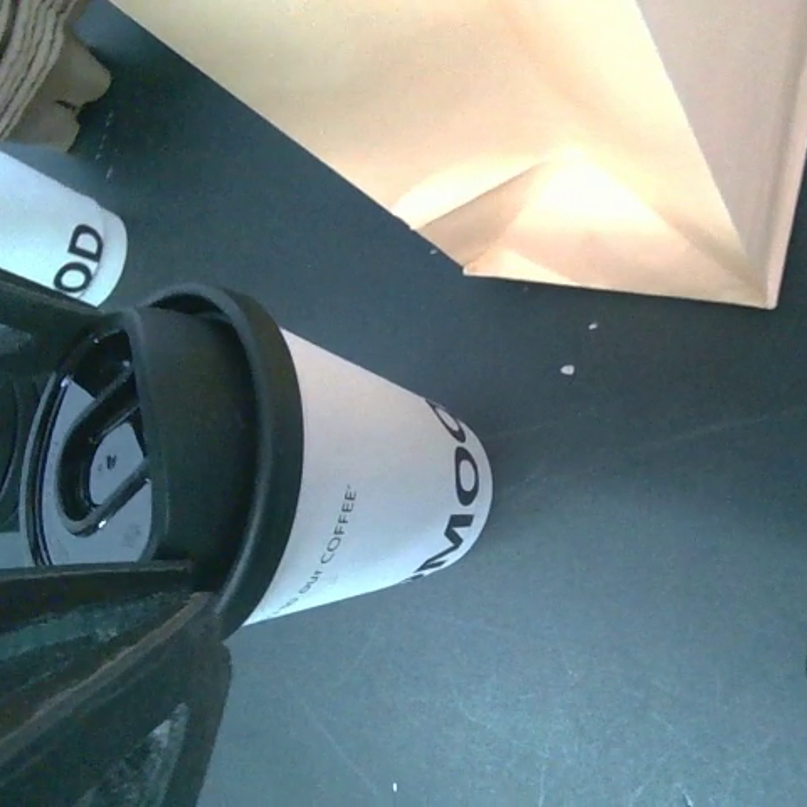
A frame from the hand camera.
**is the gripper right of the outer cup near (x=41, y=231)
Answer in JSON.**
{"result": true}

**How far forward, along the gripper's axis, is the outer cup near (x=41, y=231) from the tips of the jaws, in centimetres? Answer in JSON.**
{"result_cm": 25.8}

